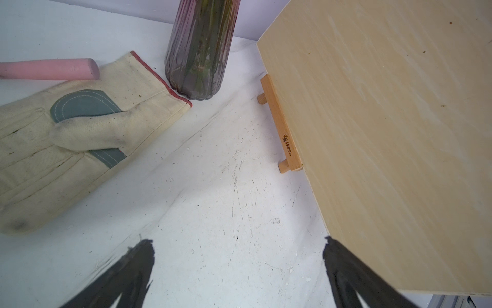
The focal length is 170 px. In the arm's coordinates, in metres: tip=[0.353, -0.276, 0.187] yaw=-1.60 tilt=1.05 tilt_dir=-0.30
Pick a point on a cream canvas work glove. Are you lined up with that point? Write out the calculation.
Cream canvas work glove: at (74, 132)
Spot straight below the gripper: (189, 254)
Gap right in the image ≈ -0.159 m
Gap up in the image ≈ 0.119 m
Image right, in the arm's axes = (cos(yaw), sin(yaw)) = (cos(-1.60), sin(-1.60)) = (-0.029, -1.000)
Image up, in the arm's axes = (-sin(yaw), cos(yaw)) = (1.000, -0.029)
Move = gap right × image right + gap up × image up = -0.159 × (-0.029, -1.000) + 0.119 × (1.000, -0.029) = (0.124, 0.156) m
Target = tip + move = (0.353, -0.276) + (0.124, 0.156) = (0.477, -0.120) m
Distance to move = √(0.124² + 0.156²) = 0.199 m
Lined up (within 0.02 m)? 0.199 ≥ 0.02, so no
